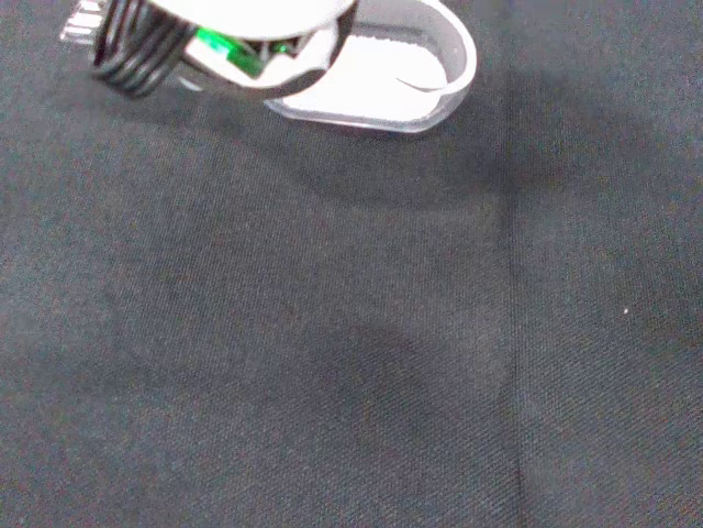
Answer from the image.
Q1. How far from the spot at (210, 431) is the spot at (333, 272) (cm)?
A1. 4.4

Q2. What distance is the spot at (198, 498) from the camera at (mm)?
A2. 129

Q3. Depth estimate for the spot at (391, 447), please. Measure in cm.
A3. 13.5

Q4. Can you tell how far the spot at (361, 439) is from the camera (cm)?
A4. 13.6

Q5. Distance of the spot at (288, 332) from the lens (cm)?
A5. 14.6

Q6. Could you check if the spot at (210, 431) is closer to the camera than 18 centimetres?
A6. yes

